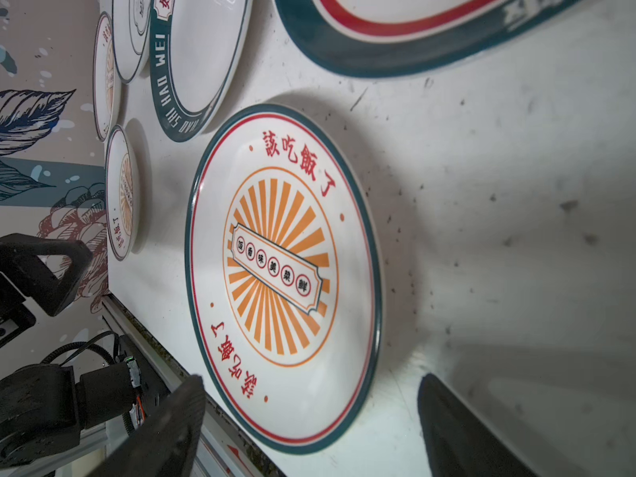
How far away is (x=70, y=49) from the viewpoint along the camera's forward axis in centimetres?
52.5

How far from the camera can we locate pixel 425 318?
0.351ft

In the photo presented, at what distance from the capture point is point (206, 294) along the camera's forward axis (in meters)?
0.21

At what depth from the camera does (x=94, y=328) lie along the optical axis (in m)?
0.60

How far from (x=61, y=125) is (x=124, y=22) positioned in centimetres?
31.8

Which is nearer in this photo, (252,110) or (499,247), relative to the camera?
(499,247)

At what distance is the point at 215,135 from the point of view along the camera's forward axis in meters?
0.17

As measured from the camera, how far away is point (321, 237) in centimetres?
13.6

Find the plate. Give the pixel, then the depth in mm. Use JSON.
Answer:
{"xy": [283, 268], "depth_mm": 156}

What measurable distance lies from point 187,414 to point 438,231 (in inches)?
4.01

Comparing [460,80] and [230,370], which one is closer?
[460,80]

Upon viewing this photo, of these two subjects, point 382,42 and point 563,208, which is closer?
point 563,208

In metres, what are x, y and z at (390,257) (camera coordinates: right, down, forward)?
(0.031, 0.008, 0.116)

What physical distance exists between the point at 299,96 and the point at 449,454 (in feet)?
0.52

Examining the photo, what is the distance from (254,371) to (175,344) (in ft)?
0.56

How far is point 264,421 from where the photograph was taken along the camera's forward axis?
0.16 meters

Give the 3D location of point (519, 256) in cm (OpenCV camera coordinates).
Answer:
(6.3, 0.5, 8.6)

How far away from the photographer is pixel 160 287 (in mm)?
323
